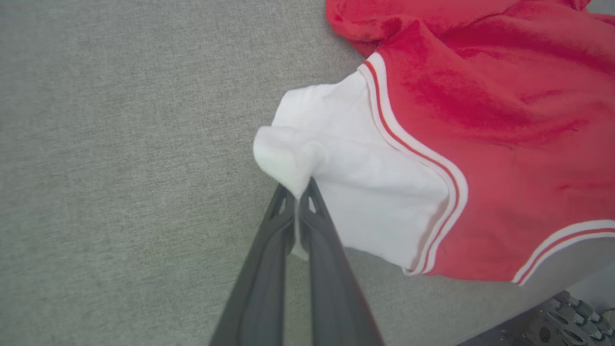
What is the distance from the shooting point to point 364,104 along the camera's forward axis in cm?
15.7

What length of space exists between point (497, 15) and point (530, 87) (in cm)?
6.1

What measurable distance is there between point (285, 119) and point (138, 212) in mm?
104

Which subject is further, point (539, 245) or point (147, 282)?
point (539, 245)

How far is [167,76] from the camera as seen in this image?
0.503 ft

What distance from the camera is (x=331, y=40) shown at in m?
0.171

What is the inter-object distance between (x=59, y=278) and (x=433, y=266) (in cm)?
22.7

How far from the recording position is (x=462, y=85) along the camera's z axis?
0.154 metres

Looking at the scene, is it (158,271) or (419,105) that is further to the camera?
(419,105)

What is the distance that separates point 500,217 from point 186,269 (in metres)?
0.204

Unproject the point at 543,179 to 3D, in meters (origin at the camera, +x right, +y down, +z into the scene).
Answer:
(0.174, 0.009, 0.162)

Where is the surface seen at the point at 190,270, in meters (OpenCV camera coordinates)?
(-0.067, 0.062, 0.138)

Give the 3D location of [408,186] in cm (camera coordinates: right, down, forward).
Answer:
(5.7, 1.1, 12.8)

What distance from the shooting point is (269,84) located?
0.159 m

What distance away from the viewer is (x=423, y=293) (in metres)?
0.159

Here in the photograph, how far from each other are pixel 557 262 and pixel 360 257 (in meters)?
0.167

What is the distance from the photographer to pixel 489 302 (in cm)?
16.5

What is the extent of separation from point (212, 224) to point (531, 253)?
0.221m

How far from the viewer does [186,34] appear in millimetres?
161

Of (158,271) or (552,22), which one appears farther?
(552,22)

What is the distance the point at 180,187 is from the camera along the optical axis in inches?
5.60
